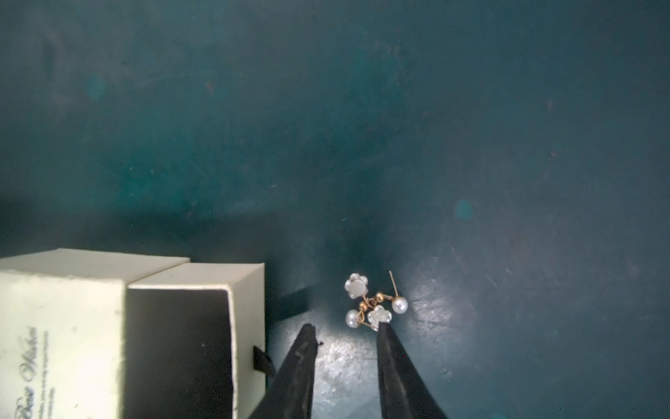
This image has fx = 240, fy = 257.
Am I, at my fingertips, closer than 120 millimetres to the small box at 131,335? Yes
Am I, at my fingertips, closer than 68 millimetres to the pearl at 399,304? Yes
